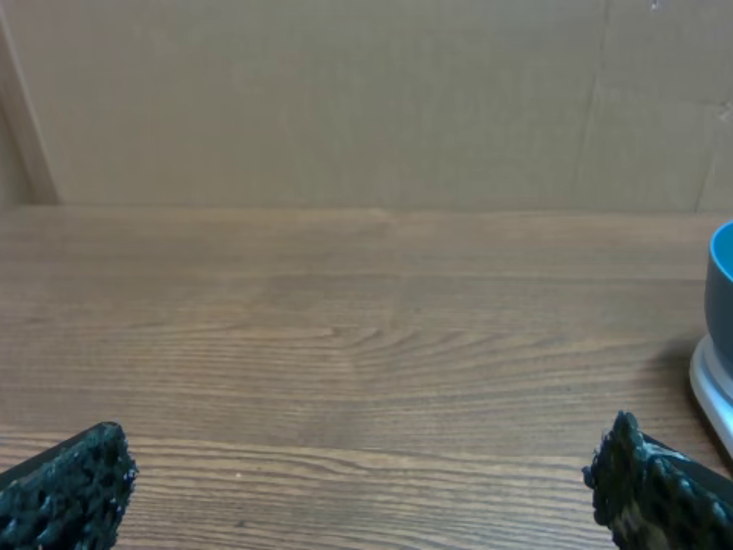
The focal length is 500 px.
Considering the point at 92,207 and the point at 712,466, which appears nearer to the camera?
the point at 712,466

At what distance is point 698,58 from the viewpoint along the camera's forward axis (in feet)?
1.665

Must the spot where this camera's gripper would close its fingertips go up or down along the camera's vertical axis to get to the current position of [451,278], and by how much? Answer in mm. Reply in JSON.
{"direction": "up", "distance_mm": 30}

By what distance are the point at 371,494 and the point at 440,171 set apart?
1.365ft

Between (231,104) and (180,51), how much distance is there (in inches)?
3.03

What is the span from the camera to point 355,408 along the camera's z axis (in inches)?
13.02

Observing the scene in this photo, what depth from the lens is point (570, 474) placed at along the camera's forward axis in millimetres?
278

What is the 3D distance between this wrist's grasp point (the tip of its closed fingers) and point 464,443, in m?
0.225

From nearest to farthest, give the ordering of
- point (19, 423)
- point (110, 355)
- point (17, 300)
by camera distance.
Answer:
point (19, 423), point (110, 355), point (17, 300)

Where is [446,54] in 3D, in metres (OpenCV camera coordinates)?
(0.087, -0.238, 0.533)

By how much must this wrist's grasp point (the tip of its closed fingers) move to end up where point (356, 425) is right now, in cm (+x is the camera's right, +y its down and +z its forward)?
(-0.7, 6.2, 22.2)

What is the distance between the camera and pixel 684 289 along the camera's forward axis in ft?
1.414

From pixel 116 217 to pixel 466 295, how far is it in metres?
0.462

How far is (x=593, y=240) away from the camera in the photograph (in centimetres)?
52.0

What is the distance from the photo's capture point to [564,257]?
491 millimetres

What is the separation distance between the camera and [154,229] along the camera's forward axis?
59.8 cm

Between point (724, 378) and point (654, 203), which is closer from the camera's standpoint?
point (724, 378)

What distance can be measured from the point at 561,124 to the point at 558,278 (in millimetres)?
204

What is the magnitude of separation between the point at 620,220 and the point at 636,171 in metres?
0.066

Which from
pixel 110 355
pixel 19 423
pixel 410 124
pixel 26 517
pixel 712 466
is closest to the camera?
pixel 26 517

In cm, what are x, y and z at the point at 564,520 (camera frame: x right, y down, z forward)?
(10.3, 12.8, 25.5)

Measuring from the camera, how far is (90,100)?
60.3 cm

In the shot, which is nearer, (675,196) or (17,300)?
(17,300)

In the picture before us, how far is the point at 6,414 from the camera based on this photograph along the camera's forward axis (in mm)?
341

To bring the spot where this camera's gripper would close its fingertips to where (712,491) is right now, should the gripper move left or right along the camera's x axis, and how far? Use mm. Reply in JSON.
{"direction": "right", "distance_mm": 48}

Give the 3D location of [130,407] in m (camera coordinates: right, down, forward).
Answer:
(-0.162, 0.091, 0.341)

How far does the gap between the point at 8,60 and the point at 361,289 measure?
1.693 ft
